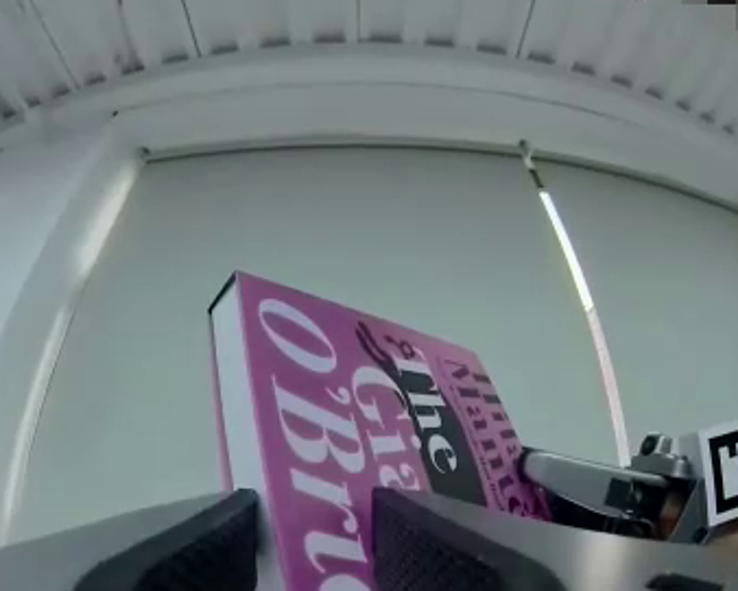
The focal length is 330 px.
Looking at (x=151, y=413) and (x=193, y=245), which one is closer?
(x=151, y=413)

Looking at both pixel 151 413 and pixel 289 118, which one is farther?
pixel 289 118

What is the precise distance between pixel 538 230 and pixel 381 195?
1.999 ft

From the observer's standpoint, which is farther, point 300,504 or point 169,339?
point 169,339

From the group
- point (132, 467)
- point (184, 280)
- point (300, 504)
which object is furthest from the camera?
point (184, 280)

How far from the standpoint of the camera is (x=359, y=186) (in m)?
1.273

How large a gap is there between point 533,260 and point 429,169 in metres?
0.555

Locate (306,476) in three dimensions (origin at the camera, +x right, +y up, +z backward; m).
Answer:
(-0.020, -0.063, -0.103)

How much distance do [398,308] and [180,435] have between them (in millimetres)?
745

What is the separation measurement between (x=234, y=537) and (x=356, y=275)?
988 mm

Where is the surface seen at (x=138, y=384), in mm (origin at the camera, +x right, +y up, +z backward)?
(-697, -265, -827)

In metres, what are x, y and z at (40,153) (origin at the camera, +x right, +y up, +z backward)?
(-1.513, 0.740, -1.060)

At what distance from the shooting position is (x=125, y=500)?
2.184 feet

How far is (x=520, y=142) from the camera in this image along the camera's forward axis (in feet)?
4.734

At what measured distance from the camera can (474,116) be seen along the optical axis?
4.459 ft

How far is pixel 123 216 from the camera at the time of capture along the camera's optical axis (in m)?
1.161

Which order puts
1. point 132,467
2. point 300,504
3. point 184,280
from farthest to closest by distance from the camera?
point 184,280, point 132,467, point 300,504

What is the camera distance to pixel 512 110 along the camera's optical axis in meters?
1.333

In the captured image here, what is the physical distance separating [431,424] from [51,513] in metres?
1.216

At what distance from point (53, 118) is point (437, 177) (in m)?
1.911

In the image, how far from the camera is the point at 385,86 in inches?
49.90

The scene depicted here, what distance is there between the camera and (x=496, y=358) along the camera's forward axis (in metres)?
0.949

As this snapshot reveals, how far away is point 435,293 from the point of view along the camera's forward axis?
41.15 inches
